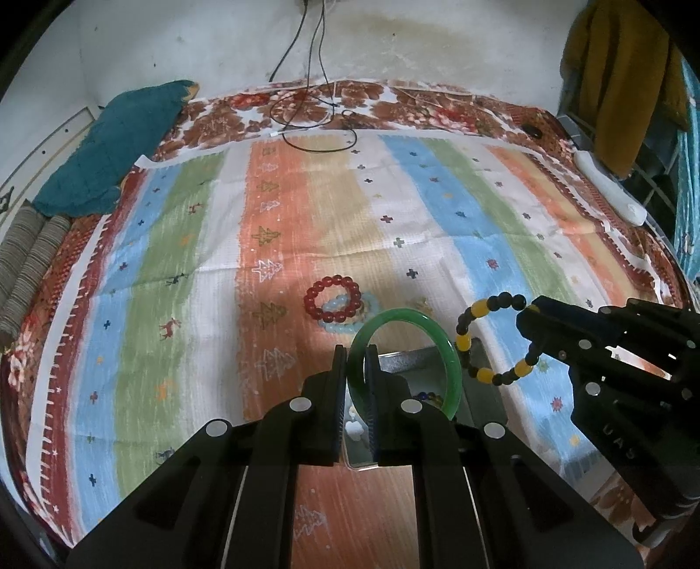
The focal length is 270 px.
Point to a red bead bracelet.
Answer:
(334, 298)

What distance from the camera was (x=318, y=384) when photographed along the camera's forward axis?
92 mm

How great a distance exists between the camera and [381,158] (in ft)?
1.770

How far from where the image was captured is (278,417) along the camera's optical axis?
0.071m

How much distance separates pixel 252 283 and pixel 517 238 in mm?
450

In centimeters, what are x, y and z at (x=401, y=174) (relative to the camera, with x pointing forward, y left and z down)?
(50.5, -9.4, -23.2)

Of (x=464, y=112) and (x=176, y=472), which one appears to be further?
(x=464, y=112)

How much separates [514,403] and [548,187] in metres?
0.650

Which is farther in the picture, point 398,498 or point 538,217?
point 538,217

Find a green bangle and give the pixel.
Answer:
[450,350]

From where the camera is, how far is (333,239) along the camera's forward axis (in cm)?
38.6

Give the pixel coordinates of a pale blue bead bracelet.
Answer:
(345, 326)

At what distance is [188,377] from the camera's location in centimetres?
24.6

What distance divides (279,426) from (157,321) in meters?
0.320

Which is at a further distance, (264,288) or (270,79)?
(270,79)

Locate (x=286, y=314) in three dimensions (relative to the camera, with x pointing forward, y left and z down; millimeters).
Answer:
(307, 80, 30)

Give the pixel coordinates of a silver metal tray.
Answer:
[486,394]

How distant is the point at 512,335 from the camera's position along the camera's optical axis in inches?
12.03

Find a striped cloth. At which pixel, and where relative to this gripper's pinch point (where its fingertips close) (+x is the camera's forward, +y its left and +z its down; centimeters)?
[306, 210], offset (28.9, 7.9, -16.2)

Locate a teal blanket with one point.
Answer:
[114,145]

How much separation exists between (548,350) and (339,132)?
2.197 ft

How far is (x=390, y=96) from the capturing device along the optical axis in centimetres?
73.7

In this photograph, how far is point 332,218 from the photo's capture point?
41.2cm
